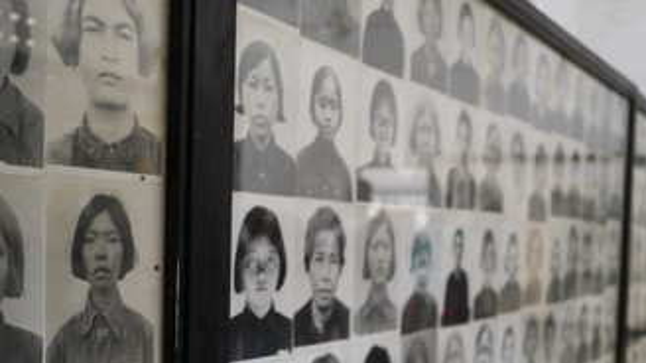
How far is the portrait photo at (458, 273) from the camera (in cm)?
206.6
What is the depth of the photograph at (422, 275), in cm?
189.5
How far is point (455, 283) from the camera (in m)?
2.061
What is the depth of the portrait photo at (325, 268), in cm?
153.8
